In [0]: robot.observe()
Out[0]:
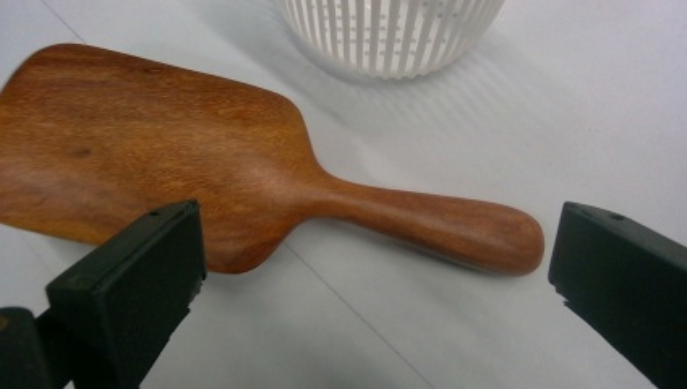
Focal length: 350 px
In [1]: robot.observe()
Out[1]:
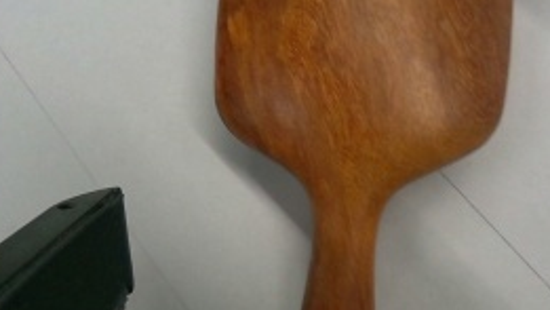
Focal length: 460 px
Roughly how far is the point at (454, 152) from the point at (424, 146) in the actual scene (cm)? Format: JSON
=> {"answer_cm": 0.8}
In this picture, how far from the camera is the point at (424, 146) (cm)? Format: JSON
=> {"answer_cm": 9.9}
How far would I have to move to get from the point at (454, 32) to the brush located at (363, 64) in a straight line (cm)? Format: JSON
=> {"answer_cm": 2.2}
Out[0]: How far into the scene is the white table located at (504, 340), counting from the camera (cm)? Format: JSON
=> {"answer_cm": 15.4}
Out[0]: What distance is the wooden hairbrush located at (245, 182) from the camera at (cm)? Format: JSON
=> {"answer_cm": 14.0}
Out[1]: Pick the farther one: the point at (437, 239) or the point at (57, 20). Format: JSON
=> {"answer": "point at (57, 20)"}
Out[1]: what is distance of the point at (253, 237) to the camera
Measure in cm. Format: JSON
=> {"answer_cm": 15.1}
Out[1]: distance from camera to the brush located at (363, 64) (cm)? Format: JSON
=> {"answer_cm": 10.3}
